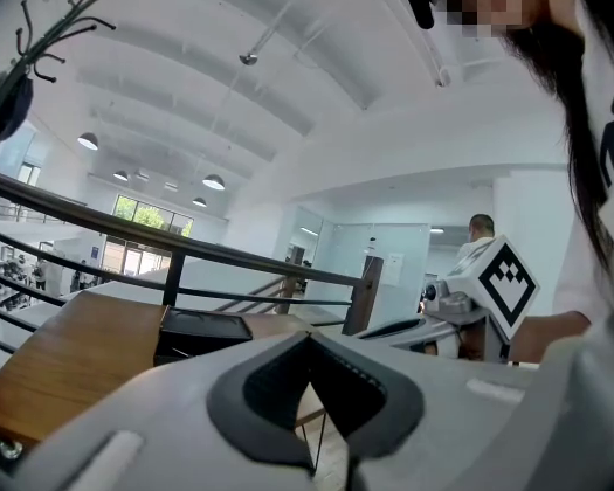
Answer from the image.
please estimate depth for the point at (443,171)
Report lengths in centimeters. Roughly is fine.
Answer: 134 cm
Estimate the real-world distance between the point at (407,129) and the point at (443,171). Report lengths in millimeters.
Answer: 725 mm
